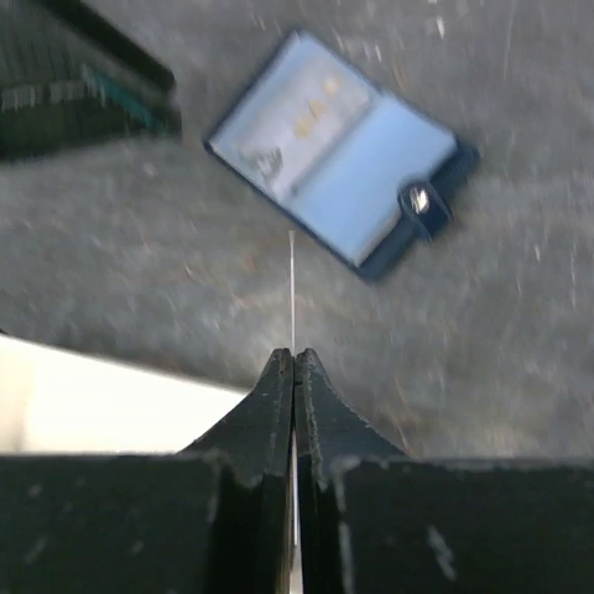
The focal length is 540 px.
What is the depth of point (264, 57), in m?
0.375
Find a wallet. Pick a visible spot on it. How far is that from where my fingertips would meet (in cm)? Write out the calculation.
Where the fingertips would meet: pixel (294, 359), depth ≈ 15.0 cm
Wallet: pixel (355, 163), depth ≈ 33.6 cm
Forward = object depth - fingertip depth = 33.6 - 15.0 = 18.6 cm
Right of the fingertips ≈ 3.6 cm
Down from the fingertips ≈ -10.2 cm
Distance = √(forward² + right² + down²) = √(18.6² + 3.6² + (-10.2)²) = 21.5 cm
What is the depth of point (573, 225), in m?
0.311
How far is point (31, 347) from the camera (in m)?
0.327
